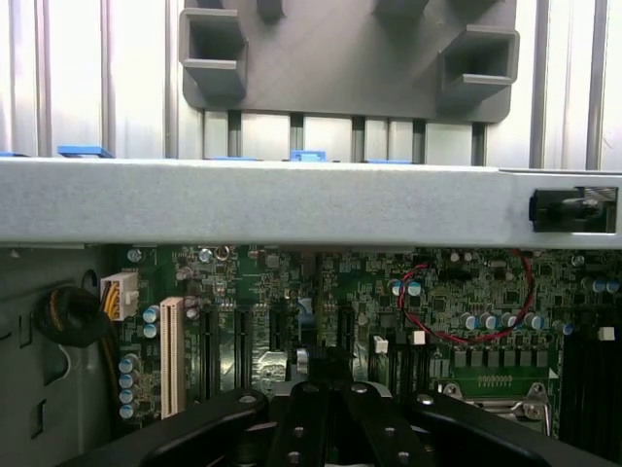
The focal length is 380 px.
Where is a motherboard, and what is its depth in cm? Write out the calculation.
Location: (258, 304)
Edges: (118, 335), (563, 343)
Apparent span = sqrt((563 - 118)^2 + (343 - 335)^2) = 445 px
Physical span: about 27.5 cm
Distance = focal length * physical span / apparent span = 380 * 27.5 / 445 = 23.5 cm
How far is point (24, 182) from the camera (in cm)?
7.4
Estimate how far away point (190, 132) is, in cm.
24.3
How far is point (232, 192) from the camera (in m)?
0.076
